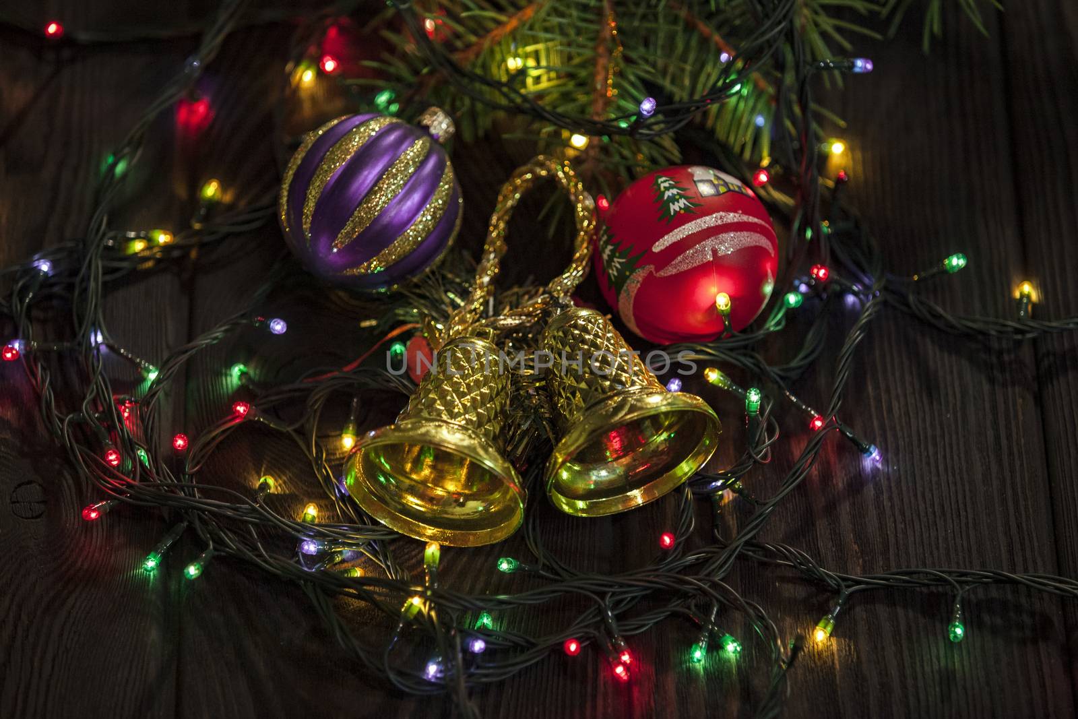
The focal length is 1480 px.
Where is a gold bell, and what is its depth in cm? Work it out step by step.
Position in the image: (445, 455)
Opposite edges: (420, 537), (479, 339)
Span in the image = sqrt((479 - 420)**2 + (537 - 339)**2) = 207 px
Actual span ~ 6.9 cm
Distance = focal length * actual span / span in the image = 1480 * 6.9 / 207 = 49.3 cm
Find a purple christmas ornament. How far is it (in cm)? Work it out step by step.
Position in the image: (371, 199)
Opposite edges: (294, 250), (451, 134)
Span in the image = sqrt((451 - 294)**2 + (250 - 134)**2) = 195 px
Actual span ~ 6.9 cm
Distance = focal length * actual span / span in the image = 1480 * 6.9 / 195 = 52.4 cm
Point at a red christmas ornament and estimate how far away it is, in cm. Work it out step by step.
Position in the image: (686, 253)
Opposite edges: (599, 286), (770, 223)
Span in the image = sqrt((770 - 599)**2 + (286 - 223)**2) = 182 px
Actual span ~ 6.3 cm
Distance = focal length * actual span / span in the image = 1480 * 6.3 / 182 = 51.2 cm
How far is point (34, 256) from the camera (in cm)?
55.7
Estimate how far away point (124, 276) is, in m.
0.563
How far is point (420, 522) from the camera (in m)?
0.497
